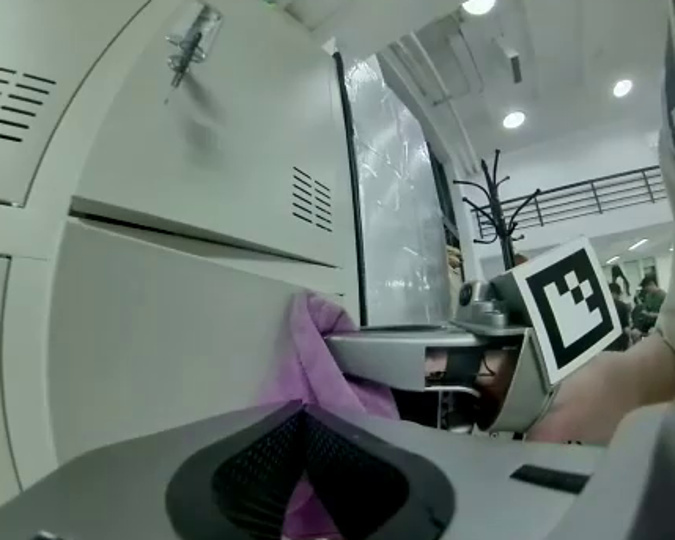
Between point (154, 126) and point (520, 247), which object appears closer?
point (154, 126)

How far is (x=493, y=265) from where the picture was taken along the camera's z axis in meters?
4.772

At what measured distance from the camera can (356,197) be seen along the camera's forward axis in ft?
1.089

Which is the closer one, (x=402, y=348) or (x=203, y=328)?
(x=203, y=328)

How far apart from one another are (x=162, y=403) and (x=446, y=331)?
155 mm

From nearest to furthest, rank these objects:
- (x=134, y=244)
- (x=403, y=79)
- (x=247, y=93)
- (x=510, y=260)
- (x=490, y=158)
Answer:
1. (x=134, y=244)
2. (x=247, y=93)
3. (x=510, y=260)
4. (x=403, y=79)
5. (x=490, y=158)

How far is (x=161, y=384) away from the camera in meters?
0.068

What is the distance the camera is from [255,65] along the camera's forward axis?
21.0 cm

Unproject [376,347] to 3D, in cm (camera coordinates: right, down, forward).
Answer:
(2.4, 4.5, 13.5)

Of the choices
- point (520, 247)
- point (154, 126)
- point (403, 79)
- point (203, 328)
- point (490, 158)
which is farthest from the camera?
point (490, 158)

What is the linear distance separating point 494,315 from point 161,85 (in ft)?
0.899

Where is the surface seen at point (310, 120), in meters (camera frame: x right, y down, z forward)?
(-0.031, -0.194, 0.279)

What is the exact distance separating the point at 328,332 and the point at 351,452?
0.315 ft

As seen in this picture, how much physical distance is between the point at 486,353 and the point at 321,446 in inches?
3.88

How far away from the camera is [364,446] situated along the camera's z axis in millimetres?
65

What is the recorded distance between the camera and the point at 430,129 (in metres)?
4.025

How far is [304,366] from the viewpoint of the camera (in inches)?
5.51

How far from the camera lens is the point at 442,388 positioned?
121 mm

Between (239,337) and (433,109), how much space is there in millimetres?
5006

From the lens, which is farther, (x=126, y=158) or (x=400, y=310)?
(x=400, y=310)

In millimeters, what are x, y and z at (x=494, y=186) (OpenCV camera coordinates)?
(718, -380, 972)

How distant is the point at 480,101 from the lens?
3.615 meters

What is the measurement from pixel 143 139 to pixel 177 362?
0.143m
